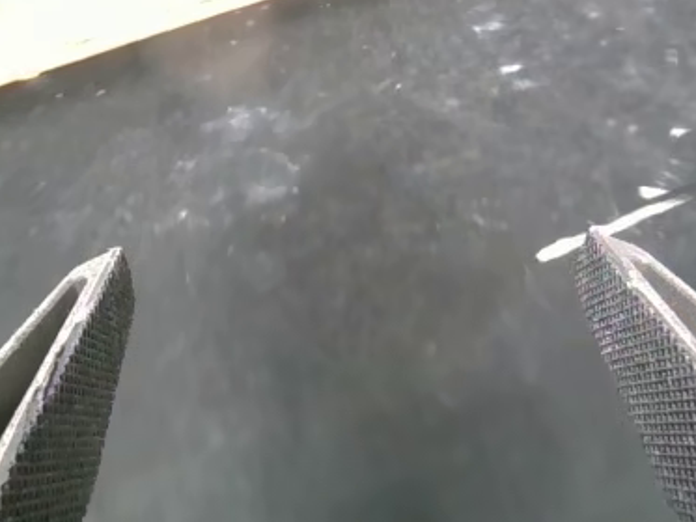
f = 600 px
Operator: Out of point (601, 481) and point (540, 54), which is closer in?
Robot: Point (601, 481) is nearer the lens.
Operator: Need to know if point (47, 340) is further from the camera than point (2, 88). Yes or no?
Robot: No
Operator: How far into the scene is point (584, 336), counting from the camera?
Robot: Roughly 32.8 cm from the viewpoint.
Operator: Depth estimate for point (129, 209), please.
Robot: About 33.6 cm.
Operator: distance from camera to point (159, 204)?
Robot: It's about 33.9 cm away.
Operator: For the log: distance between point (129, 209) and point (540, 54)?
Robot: Best guess: 27.2 cm.
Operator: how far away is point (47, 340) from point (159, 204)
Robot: ~25.6 cm
